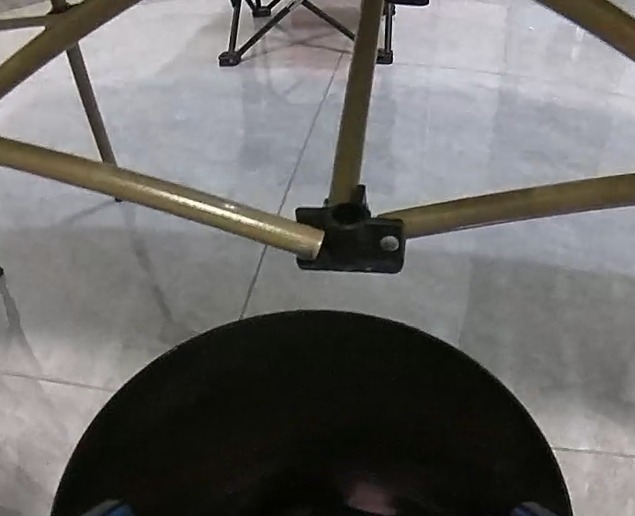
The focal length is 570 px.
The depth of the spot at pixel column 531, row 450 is 22 centimeters.
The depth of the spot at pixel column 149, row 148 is 92 centimeters.
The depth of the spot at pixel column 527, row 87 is 102 centimeters.
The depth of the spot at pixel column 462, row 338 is 60 centimeters.
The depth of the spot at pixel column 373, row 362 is 29 centimeters.
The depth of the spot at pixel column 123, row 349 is 62 centimeters.
